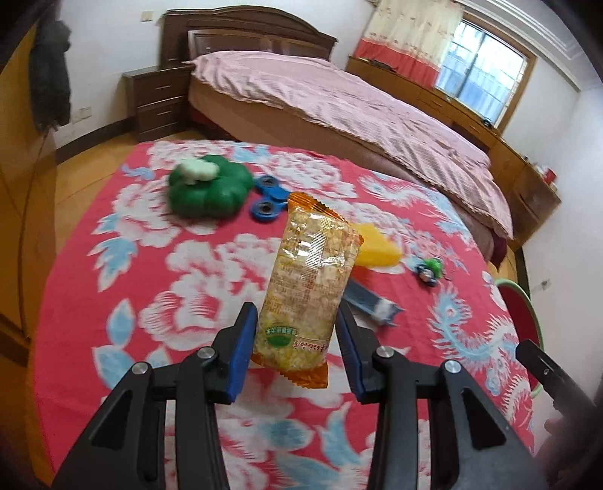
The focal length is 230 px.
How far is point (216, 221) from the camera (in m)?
0.21
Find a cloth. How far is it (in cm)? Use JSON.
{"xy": [141, 283], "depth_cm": 15.2}
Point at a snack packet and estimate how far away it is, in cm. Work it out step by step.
Pixel: (319, 249)
Edges: (270, 281), (340, 298)
Size in pixels = sqrt((340 - 270)**2 + (298 - 281)**2) = 72 px
Physical size ~ 3.7 cm
Distance = focal length * physical size / size in pixels = 230 * 3.7 / 72 = 11.8 cm
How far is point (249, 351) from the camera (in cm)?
9.5
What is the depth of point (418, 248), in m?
0.26
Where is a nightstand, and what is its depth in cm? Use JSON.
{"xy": [158, 104], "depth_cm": 106.5}
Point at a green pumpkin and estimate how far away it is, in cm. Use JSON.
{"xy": [218, 198], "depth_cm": 19.9}
